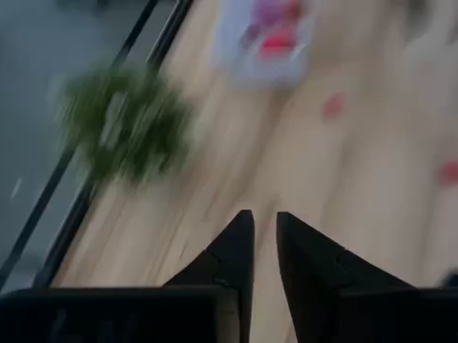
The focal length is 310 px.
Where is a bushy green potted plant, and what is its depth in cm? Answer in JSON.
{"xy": [125, 112], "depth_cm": 35.9}
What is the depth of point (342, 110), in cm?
50.8
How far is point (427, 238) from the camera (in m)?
0.412
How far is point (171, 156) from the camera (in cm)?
39.9
